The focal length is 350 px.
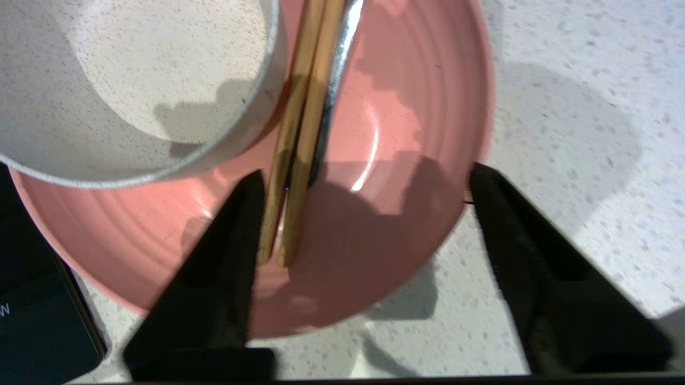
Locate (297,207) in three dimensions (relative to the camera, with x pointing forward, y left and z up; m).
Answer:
(0.164, 0.021, -0.005)

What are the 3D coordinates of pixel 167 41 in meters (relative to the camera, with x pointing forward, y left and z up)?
(0.166, 0.083, 0.074)

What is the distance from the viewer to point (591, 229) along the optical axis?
0.182 metres

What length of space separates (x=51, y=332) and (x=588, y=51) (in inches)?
12.39

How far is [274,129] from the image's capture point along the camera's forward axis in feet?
0.554

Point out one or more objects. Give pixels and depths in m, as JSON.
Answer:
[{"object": "desk", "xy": [577, 107], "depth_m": 0.182}, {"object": "pink plate", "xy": [406, 128], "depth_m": 0.164}]

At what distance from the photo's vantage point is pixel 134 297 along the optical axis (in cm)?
14.7

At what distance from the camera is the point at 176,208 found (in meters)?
0.171

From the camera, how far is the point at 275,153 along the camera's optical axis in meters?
0.161

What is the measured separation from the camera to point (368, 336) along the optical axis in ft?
0.594

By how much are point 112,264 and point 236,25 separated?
12.2 centimetres

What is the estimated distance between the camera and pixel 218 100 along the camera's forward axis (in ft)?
0.546

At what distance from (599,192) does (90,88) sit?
0.265 metres

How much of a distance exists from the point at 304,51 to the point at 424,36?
0.176 feet

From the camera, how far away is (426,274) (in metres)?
0.181
